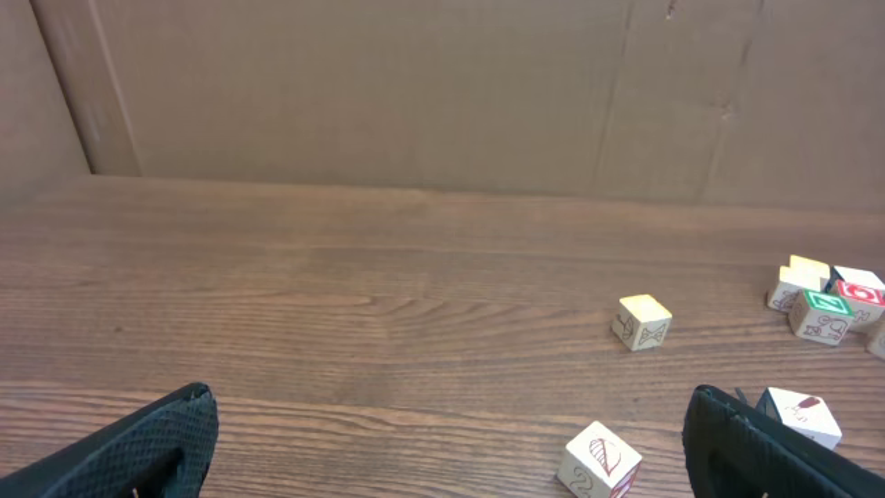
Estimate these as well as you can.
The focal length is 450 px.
Prompt: If the green-edged block at (827, 303) slid into the cream wooden hammer cube at (640, 325), which way would the cream wooden hammer cube at (640, 325) get knocked from the camera's view, left or right?
Response: left

Prompt: To bring the green-edged block at (827, 303) into the middle of the view after focusing on the cream wooden hammer cube at (640, 325), should I tell the operator to pan right or left?
Response: right

